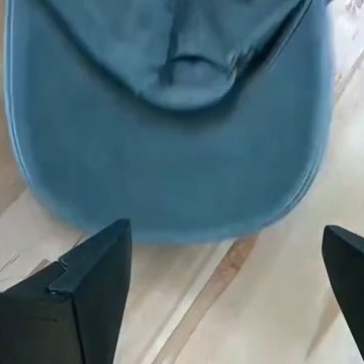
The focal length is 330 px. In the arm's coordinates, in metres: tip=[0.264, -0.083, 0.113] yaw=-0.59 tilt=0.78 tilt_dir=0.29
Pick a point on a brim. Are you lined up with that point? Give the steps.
Brim: at (168, 152)
Going straight down, the gripper lands at: (135, 250)
Gap right in the image ≈ 0.006 m
Gap up in the image ≈ 0.056 m
Image right, in the arm's axes = (cos(yaw), sin(yaw)) = (cos(-0.59), sin(-0.59)) = (0.831, -0.556)
Image up, in the arm's axes = (-sin(yaw), cos(yaw)) = (0.556, 0.831)
Move = gap right × image right + gap up × image up = 0.006 × (0.831, -0.556) + 0.056 × (0.556, 0.831) = (0.036, 0.043) m
New position = tip + move = (0.264, -0.083) + (0.036, 0.043) = (0.300, -0.040) m
Length of the move = √(0.036² + 0.043²) = 0.056 m
Lined up (within 0.02 m)? 0.056 ≥ 0.02, so no
